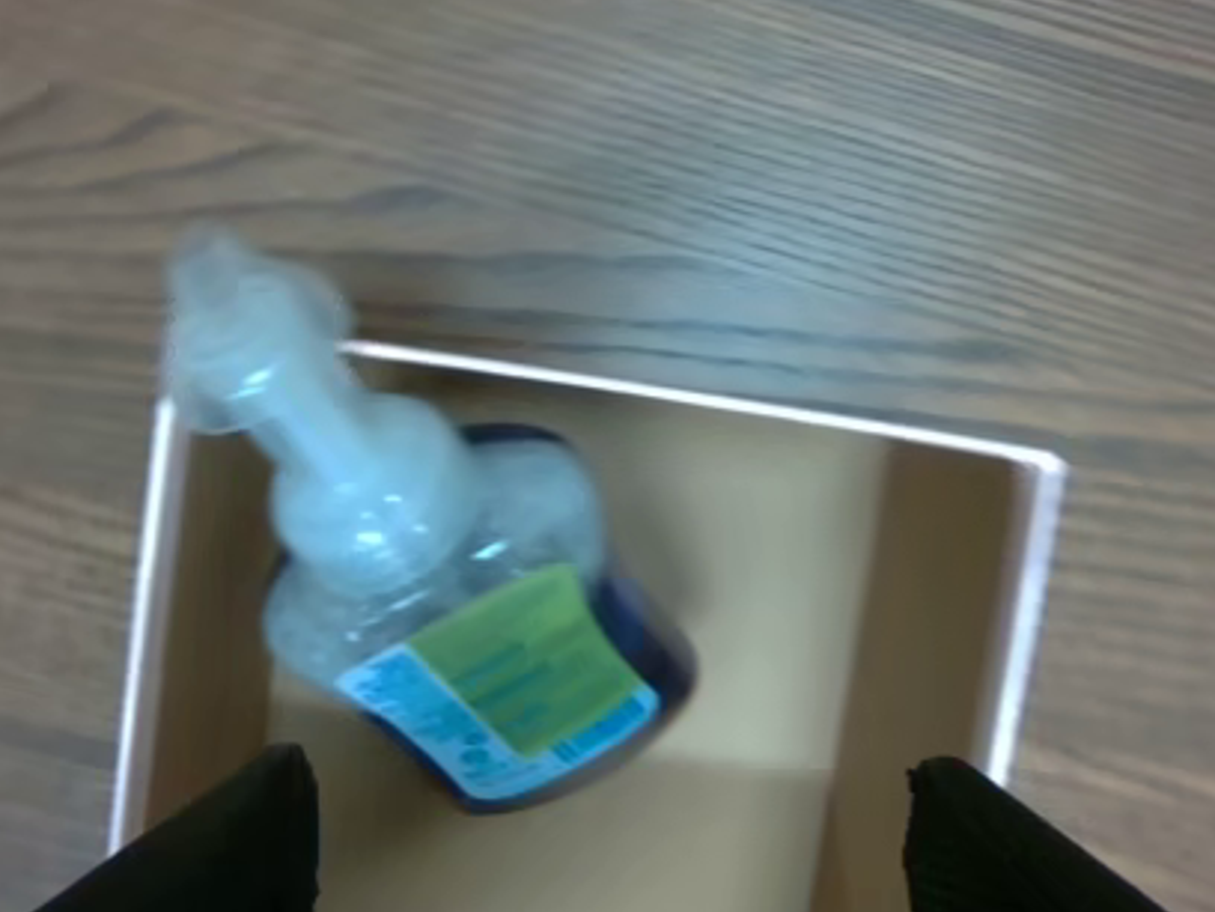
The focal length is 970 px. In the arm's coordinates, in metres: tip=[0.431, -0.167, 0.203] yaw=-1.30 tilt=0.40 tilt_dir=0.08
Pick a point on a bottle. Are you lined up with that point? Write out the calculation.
Bottle: pixel (451, 609)
Spot straight below the gripper: (576, 576)
Gap right in the picture ~ -0.027 m
Gap up in the picture ~ -0.007 m
Picture right, in the arm's axes = (cos(yaw), sin(yaw)) = (cos(-1.30), sin(-1.30)) = (0.267, -0.964)
Picture up, in the arm's axes = (-sin(yaw), cos(yaw)) = (0.964, 0.267)
Move = gap right * picture right + gap up * picture up = -0.027 * (0.267, -0.964) + (-0.007) * (0.964, 0.267) = (-0.014, 0.024) m
New position = tip + move = (0.431, -0.167) + (-0.014, 0.024) = (0.417, -0.143) m
Length of the move = sqrt((-0.014)**2 + 0.024**2) = 0.028 m
Lined up (within 0.02 m)? 0.028 >= 0.02, so no
